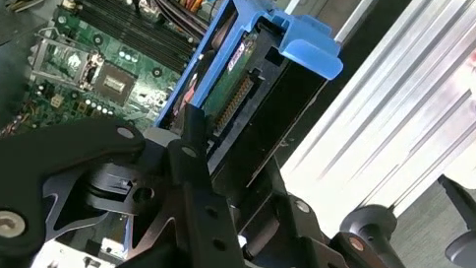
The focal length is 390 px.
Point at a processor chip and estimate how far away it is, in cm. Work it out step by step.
Pixel: (113, 84)
Opposite edges: (98, 75), (129, 92)
Size in pixels = √((129 − 98)² + (92 − 75)²) = 35 px
True size ≈ 4.1 cm
Depth = focal length × true size ÷ size in pixels = 390 × 4.1 ÷ 35 = 45.7 cm
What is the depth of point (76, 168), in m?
0.091
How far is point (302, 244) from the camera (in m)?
0.100
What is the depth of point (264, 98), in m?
0.128
